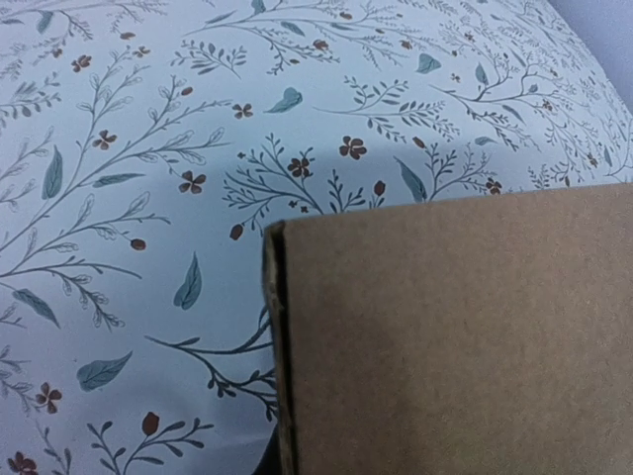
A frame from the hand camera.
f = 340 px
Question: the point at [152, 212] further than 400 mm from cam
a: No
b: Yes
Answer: a

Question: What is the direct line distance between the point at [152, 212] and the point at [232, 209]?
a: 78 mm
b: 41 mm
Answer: b

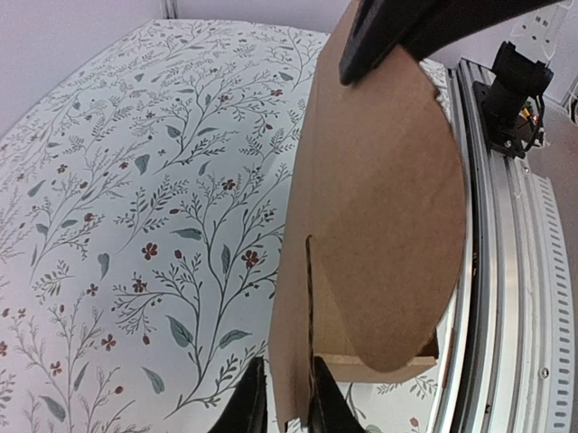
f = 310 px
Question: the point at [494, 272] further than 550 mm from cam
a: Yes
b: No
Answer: b

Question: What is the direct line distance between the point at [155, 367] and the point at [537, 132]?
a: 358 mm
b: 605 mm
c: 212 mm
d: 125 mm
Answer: b

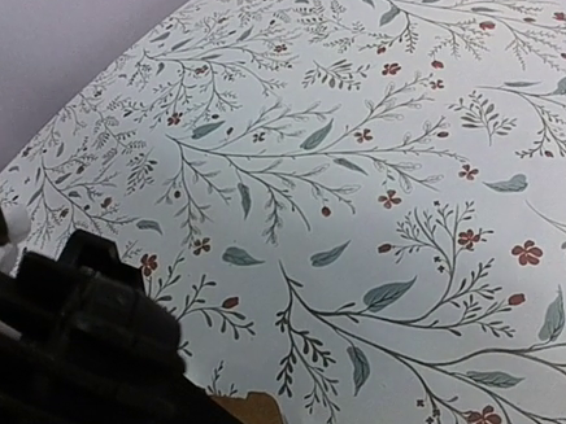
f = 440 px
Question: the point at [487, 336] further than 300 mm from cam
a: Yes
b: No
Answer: b

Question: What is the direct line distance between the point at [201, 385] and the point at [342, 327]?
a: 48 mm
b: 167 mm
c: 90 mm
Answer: c

